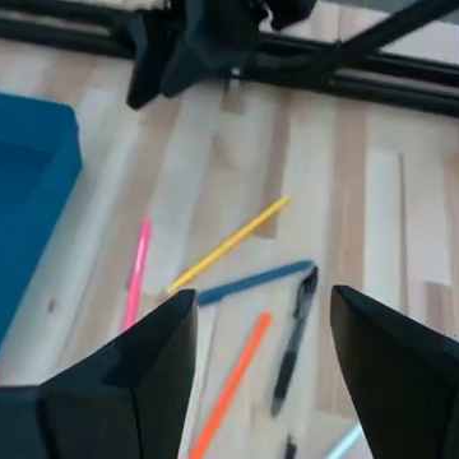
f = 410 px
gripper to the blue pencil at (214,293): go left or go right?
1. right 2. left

2

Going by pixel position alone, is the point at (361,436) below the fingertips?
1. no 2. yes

2

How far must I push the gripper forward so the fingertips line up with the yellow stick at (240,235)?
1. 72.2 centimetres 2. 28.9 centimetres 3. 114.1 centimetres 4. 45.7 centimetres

2

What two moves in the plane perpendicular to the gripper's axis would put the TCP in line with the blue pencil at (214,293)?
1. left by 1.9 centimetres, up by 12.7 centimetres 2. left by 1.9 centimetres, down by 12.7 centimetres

2

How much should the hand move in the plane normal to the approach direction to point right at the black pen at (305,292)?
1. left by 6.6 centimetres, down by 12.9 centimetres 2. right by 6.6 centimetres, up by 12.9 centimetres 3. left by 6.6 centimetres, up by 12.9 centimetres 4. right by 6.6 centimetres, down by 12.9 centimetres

4

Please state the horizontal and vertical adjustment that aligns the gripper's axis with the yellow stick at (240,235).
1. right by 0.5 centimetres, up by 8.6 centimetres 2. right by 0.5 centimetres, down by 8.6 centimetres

2

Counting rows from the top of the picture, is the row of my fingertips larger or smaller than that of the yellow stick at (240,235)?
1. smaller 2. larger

2

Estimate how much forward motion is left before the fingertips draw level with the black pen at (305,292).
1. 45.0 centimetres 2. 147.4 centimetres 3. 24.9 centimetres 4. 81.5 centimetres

3

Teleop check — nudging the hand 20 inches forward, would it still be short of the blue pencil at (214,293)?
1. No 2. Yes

1

